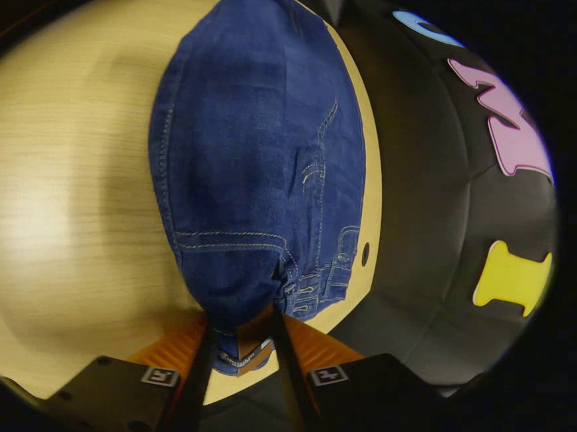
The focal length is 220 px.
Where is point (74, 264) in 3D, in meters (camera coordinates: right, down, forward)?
(-0.091, 0.024, 0.053)

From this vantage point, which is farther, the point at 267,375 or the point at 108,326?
the point at 267,375

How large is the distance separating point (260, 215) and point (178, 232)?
40 millimetres

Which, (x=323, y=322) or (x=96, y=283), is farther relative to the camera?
(x=323, y=322)

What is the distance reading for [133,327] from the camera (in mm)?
74

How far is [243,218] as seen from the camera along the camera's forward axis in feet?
0.314

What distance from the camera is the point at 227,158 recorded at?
9.1cm

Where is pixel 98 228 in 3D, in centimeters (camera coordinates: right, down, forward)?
(-8.2, 0.6, 6.4)

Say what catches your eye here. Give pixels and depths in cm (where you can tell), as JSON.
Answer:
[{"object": "waist", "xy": [239, 354], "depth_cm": 9.5}, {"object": "black booth wall", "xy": [431, 245]}, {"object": "jeans", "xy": [253, 166], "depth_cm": 9.6}]

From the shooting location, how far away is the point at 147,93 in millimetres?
74

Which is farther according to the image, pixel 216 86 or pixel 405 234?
pixel 405 234

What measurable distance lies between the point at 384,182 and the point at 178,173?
1.684 ft

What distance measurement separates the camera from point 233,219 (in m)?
0.094

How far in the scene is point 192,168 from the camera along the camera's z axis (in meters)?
0.087

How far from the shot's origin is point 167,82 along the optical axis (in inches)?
2.99

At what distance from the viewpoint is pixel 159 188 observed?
84mm

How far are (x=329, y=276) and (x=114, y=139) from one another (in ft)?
0.791

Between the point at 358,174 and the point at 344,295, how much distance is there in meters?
0.200
